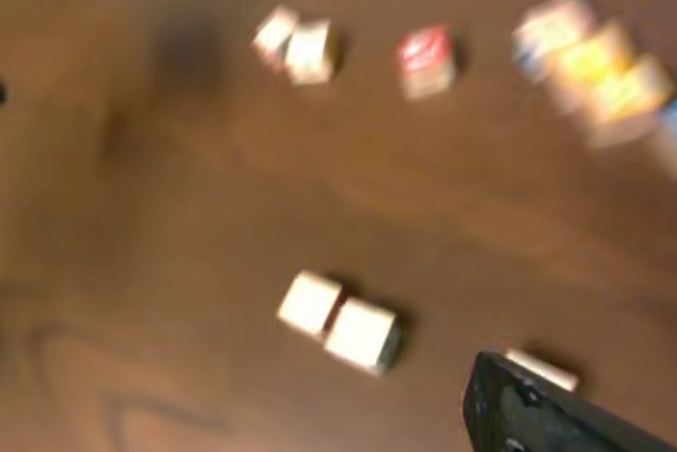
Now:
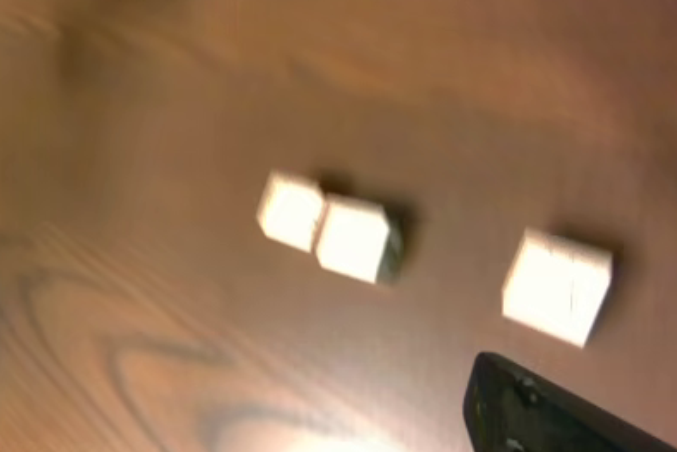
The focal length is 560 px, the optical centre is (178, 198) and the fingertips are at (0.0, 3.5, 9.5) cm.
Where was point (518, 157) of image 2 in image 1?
[502, 282]
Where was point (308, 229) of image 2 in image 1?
[322, 317]
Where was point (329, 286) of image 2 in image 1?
[331, 371]
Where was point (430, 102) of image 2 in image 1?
[430, 229]
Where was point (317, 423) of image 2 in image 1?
out of view
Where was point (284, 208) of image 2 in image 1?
[302, 297]
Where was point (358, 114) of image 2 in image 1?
[369, 229]
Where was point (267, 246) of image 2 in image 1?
[278, 328]
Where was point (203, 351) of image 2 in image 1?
[206, 418]
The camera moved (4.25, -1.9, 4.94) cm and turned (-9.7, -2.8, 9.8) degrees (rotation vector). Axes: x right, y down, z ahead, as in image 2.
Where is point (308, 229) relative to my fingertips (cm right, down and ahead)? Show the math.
Same point in image 1: (322, 317)
Lens distortion: small
Corrected for the turn = (322, 317) rotated by (9.7, 2.8, -9.8) degrees = (359, 194)
Disparity in x = 359 - 308 = 51 px
Pixels from centre = 359 - 178 = 181 px
Depth = (focal length · move right - pixels from centre · move ahead) / disparity = (560 · 4.25 - 181 · 4.94) / 51 = (2380 - 894.14) / 51 = 1485.86 / 51 = 29.1 cm
Right of the camera = (x - centre x) · depth / focal length = (308 - 178) · 29.1 / 560 = 6.8 cm
Down from the camera = (y - centre y) · depth / focal length = (229 - 198) · 29.1 / 560 = 1.6 cm
From the fingertips = (right, down, depth) - fingertips = (6.8, 1.6, 29.1) - (0.0, 3.5, 9.5) = (6.8, -1.9, 19.6) cm
Would the fingertips close on that exact spot? no
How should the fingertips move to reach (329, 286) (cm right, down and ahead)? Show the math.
Same point in image 1: (331, 371)
Lens distortion: small
Corrected for the turn = (331, 371) rotated by (9.7, 2.8, -9.8) degrees = (374, 244)
Disparity in x = 374 - 329 = 45 px
Pixels from centre = 374 - 178 = 196 px
Depth = (focal length · move right - pixels from centre · move ahead) / disparity = (560 · 4.25 - 196 · 4.94) / 45 = (2380 - 968.24) / 45 = 1411.76 / 45 = 31.4 cm
Right of the camera = (x - centre x) · depth / focal length = (329 - 178) · 31.4 / 560 = 8.5 cm
Down from the camera = (y - centre y) · depth / focal length = (286 - 198) · 31.4 / 560 = 4.9 cm
From the fingertips = (right, down, depth) - fingertips = (8.5, 4.9, 31.4) - (0.0, 3.5, 9.5) = (8.5, 1.4, 21.9) cm
Would the fingertips close on that exact spot? no
